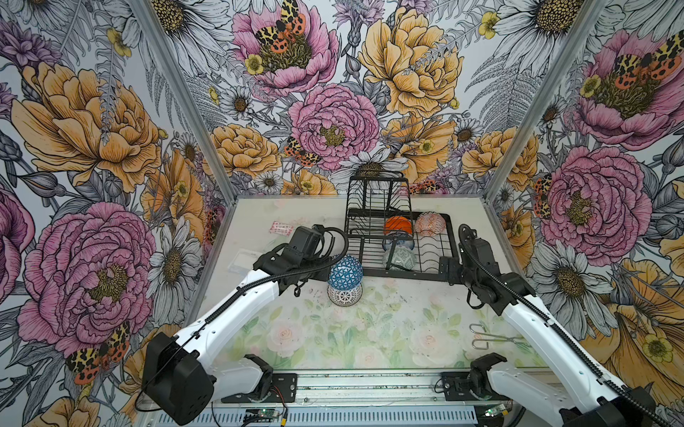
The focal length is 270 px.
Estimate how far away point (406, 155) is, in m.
1.116
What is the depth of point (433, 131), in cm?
103.7
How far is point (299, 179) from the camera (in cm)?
120.9
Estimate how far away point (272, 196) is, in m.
1.279
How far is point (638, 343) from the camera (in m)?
0.635
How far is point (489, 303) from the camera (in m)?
0.546
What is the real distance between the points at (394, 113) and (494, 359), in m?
0.819
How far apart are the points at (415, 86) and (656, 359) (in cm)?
94.4
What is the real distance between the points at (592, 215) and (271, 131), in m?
1.065
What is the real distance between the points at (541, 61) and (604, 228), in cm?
54.3
